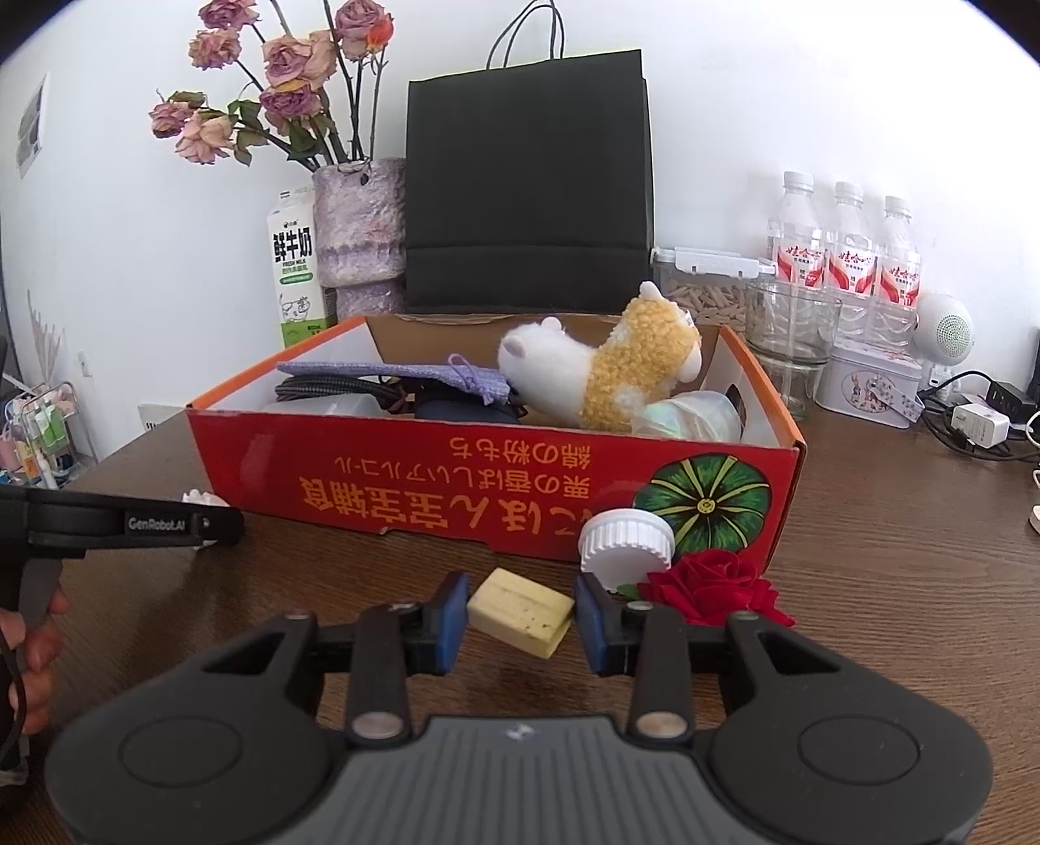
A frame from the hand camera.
checking depth order, the black paper bag @ 526,182 or the red fabric rose @ 712,584 nearer the camera?
The red fabric rose.
Give me the direct distance from the yellow eraser-like block @ 520,610 to the black paper bag @ 526,182.
413 millimetres.
Out of the box @ 454,493 and the white bottle cap @ 624,543, which is closer in?
The white bottle cap.
Does a 29 millimetres opening suffice to grasp the white bottle cap @ 624,543 across its width? Yes or no?
No.
Quick one: depth of the yellow eraser-like block @ 520,610?
137 millimetres.
